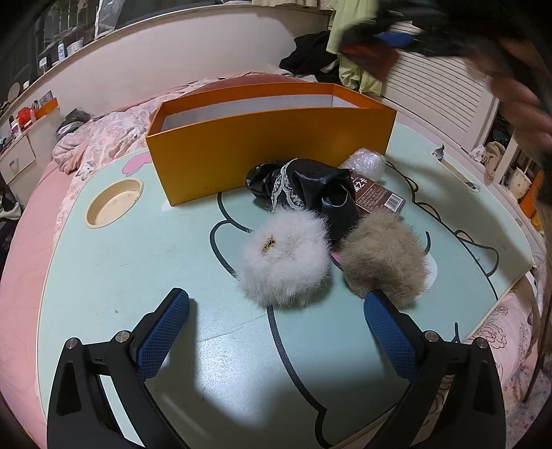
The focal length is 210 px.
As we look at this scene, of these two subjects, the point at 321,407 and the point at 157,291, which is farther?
the point at 157,291

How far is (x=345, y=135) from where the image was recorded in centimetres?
17.3

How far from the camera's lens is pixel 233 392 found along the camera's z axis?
80 mm

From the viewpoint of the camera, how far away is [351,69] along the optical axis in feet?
2.532

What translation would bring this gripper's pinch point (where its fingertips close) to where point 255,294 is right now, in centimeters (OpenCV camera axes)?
(-1.0, -0.2, -2.4)

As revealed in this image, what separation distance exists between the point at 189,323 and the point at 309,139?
0.537ft

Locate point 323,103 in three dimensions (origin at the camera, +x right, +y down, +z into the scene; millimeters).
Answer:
(69, -183, 260)

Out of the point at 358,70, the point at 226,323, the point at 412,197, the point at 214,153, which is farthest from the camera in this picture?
the point at 358,70

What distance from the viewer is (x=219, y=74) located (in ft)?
3.320

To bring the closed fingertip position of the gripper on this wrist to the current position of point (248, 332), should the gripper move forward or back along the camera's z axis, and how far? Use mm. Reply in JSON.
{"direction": "back", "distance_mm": 28}

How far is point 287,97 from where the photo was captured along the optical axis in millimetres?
245

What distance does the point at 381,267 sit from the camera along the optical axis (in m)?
0.091

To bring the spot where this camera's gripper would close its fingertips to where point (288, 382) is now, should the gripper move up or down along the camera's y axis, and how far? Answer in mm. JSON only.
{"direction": "down", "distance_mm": 39}

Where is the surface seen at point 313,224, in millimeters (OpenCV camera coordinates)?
(21, -4, 114)

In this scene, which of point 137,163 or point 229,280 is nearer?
point 229,280

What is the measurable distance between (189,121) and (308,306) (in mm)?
244

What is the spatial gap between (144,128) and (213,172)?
56.0cm

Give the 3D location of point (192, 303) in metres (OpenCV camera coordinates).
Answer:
(-0.049, 0.042, 0.112)

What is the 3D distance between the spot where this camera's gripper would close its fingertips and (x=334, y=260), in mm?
41

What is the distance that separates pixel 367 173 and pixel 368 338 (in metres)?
0.130

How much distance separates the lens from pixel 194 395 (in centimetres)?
7.7

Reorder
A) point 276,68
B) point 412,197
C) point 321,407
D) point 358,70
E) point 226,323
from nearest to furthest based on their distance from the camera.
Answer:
point 321,407 → point 226,323 → point 412,197 → point 358,70 → point 276,68

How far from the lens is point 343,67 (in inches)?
31.13

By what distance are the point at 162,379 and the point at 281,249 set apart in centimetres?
9.7

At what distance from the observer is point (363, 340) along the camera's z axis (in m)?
0.098

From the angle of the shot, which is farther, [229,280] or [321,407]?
[229,280]
